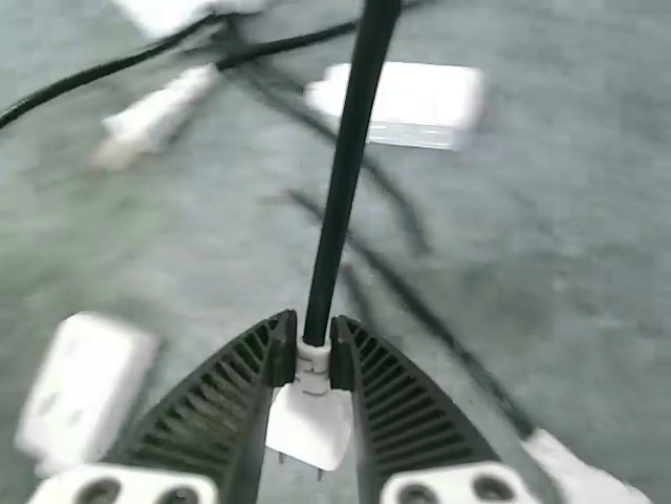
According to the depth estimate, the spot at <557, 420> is 173 mm from the camera.
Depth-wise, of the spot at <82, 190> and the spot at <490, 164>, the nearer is the spot at <490, 164>.
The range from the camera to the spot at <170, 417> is 90 mm.
